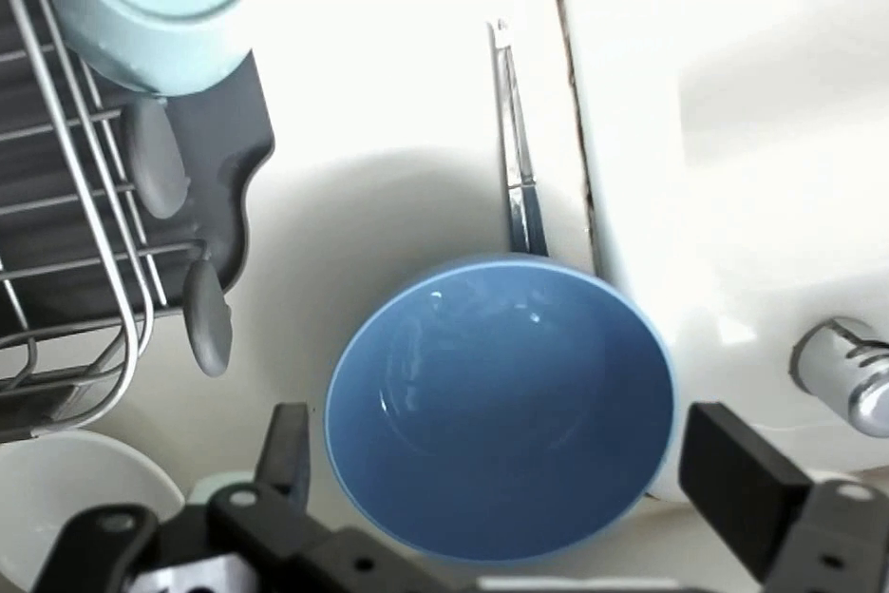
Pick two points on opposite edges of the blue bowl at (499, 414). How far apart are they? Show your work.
Actual size ~ 16.3 cm
Edge pixels: (362, 511), (637, 311)
Size in pixels = sqrt((637 - 362)**2 + (511 - 311)**2) = 340 px
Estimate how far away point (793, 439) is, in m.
0.398
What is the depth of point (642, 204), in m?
0.348
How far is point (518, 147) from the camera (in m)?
0.346
